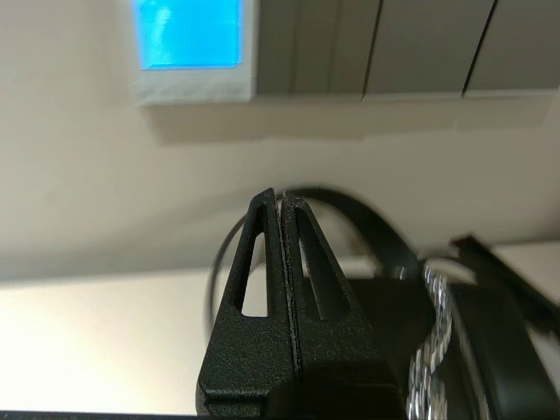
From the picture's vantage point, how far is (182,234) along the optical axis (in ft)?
1.22

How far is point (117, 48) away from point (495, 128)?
327mm

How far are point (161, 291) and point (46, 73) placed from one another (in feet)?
0.67

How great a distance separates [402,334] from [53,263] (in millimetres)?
331

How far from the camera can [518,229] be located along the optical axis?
45.3 centimetres

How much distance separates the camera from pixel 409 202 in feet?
1.30

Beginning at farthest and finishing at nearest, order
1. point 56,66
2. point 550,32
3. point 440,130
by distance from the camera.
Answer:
point 440,130 > point 550,32 > point 56,66

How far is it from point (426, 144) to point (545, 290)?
0.19m

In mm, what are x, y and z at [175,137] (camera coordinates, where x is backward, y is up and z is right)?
(-305, 60, -86)

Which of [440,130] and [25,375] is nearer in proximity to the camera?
[25,375]

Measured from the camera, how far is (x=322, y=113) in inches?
12.46

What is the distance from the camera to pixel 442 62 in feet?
0.96

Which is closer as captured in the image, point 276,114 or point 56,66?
point 56,66

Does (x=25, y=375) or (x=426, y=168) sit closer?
(x=25, y=375)

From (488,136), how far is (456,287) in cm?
15.3

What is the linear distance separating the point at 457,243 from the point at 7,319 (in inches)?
16.30

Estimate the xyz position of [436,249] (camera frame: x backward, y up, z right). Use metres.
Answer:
(-0.451, -0.046, 0.178)

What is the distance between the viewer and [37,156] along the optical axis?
0.29 meters

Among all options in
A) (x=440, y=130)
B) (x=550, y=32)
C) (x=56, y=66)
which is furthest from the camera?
(x=440, y=130)

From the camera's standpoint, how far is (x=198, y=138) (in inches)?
12.19

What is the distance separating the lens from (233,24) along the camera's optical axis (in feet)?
0.81

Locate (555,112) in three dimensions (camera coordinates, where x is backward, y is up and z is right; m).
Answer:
(-0.359, 0.088, 0.246)

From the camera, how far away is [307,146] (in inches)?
13.15
